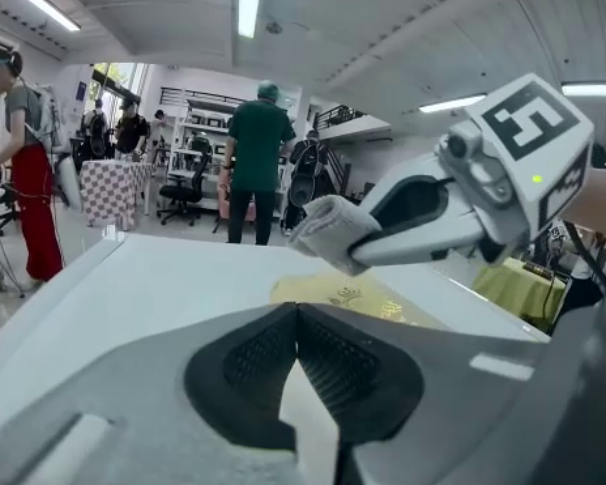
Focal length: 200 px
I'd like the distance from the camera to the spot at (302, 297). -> roughly 0.24 m
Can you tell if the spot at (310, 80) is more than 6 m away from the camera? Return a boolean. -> false
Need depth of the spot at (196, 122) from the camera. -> roughly 2.55 m
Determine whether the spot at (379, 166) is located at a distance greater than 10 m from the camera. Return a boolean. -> false
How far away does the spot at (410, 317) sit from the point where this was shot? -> roughly 0.23 m
